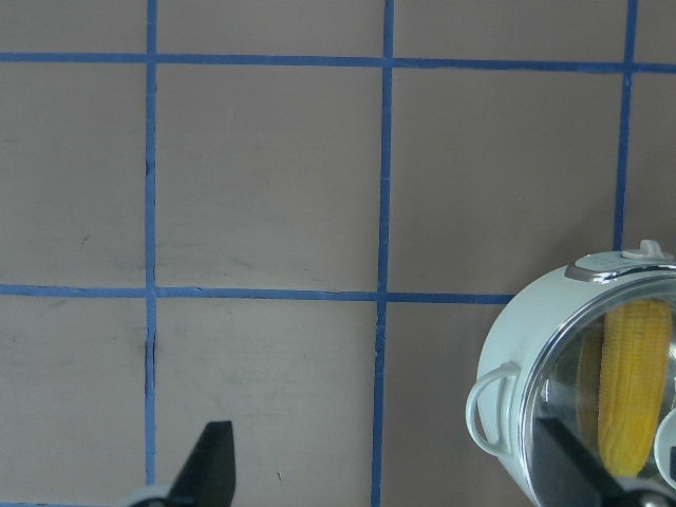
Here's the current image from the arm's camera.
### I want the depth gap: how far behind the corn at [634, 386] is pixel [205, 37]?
7.8 centimetres

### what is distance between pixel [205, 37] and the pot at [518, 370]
43.0 centimetres

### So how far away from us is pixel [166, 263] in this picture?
50.7 centimetres

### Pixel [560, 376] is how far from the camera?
48.2 centimetres

